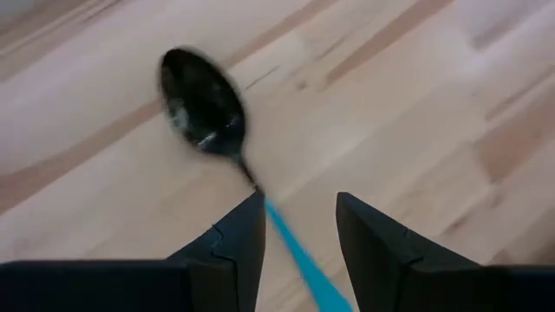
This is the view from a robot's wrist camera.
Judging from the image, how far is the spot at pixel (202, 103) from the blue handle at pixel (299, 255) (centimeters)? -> about 10.8 centimetres
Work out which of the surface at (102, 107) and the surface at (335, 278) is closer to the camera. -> the surface at (102, 107)
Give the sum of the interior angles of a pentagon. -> 540 degrees
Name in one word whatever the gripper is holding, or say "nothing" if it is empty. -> Nothing
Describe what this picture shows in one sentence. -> A black spoon with a blue handle lies on a striped light-wood surface, with two black gripper fingers at the bottom of the view.
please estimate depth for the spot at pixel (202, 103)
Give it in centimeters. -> about 14.2 centimetres
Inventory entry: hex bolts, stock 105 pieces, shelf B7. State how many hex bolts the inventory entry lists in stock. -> 105 pieces
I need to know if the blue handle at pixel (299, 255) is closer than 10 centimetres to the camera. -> no
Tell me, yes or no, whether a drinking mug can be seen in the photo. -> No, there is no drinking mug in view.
